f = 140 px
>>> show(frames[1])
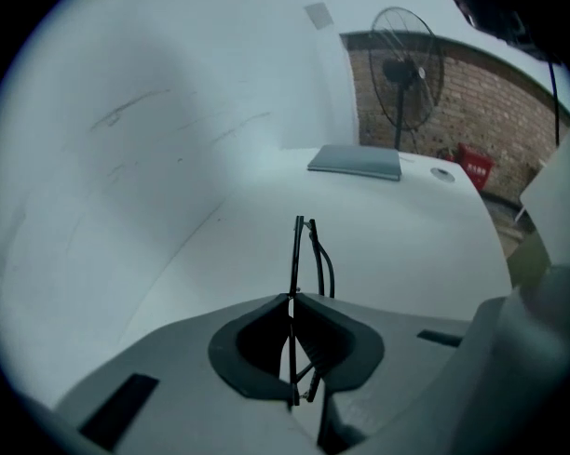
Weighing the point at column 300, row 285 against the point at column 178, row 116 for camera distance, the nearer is the point at column 300, row 285.
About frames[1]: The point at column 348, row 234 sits 7.8 in from the camera.
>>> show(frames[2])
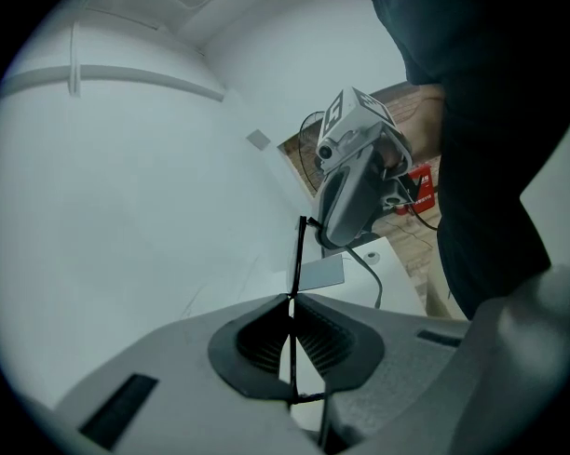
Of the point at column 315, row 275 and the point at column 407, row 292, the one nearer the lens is the point at column 407, row 292.
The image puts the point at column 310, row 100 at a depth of 43.0 in.
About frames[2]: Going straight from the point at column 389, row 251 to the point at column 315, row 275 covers 12.5 in.
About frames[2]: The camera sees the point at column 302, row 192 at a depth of 61.1 in.
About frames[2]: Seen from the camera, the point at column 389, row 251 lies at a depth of 18.1 in.
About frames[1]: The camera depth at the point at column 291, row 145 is 22.2 in.
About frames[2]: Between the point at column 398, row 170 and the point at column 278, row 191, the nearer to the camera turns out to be the point at column 398, row 170.
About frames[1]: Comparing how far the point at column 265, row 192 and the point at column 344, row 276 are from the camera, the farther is the point at column 265, row 192.
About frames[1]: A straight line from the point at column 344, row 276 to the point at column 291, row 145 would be 23.0 in long.
